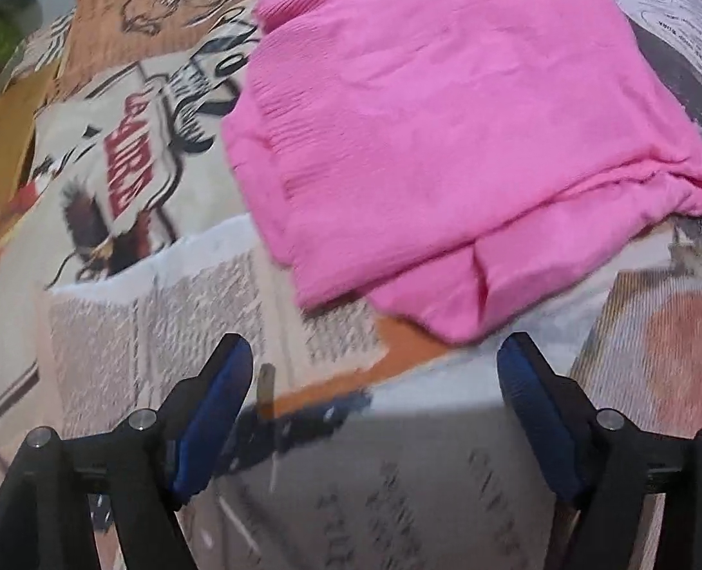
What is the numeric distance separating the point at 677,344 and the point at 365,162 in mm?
149

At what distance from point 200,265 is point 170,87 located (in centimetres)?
20.1

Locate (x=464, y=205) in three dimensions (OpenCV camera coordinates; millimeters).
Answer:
(43, -30, 145)

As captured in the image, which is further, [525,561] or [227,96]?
[227,96]

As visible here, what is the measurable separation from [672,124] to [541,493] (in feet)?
0.686

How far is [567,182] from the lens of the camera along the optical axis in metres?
0.138

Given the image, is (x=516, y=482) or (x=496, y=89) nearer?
(x=516, y=482)

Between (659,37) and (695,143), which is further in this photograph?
(659,37)

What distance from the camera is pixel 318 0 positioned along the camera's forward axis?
0.232 m

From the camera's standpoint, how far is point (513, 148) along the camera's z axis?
0.502 feet

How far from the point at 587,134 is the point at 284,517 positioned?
7.83 inches

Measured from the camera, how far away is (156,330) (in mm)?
177

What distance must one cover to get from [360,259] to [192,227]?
9.7cm

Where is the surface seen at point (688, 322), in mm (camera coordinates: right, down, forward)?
(114, 17, 99)

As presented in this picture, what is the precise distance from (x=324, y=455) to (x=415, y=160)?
125 mm

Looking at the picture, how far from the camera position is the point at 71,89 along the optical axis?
34.0 cm

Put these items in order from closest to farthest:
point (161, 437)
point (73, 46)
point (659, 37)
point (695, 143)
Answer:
point (161, 437) → point (695, 143) → point (659, 37) → point (73, 46)

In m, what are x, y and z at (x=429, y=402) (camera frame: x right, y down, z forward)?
(0.024, 0.037, 0.119)

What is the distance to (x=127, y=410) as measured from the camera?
0.164m

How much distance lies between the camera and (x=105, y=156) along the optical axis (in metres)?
0.237

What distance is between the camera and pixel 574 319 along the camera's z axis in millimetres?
113

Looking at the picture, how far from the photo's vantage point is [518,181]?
142 mm

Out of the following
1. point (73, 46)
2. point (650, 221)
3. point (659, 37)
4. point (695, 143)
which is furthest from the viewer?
point (73, 46)
